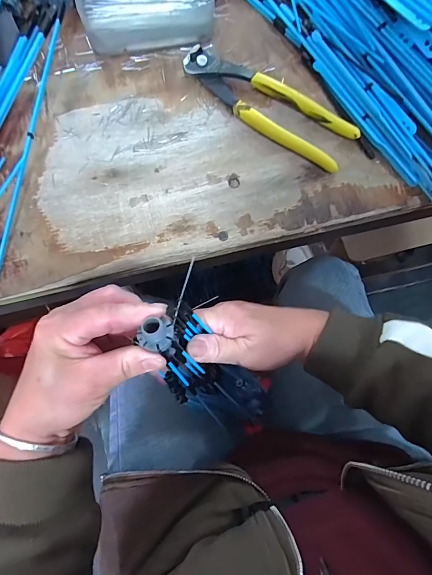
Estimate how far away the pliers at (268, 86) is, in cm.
31.5
